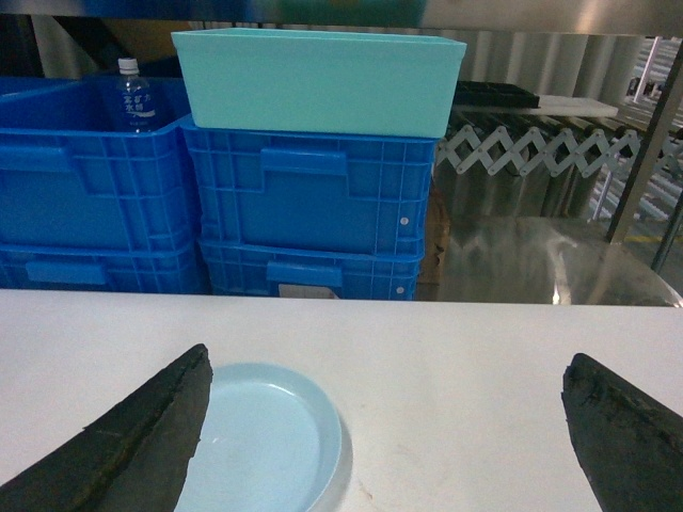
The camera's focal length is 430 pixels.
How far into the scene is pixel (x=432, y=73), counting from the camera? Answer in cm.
45.7 cm
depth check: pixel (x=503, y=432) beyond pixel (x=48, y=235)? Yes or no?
no
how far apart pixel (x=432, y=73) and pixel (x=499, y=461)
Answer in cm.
39.0 cm
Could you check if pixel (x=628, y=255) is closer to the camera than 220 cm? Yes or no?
yes
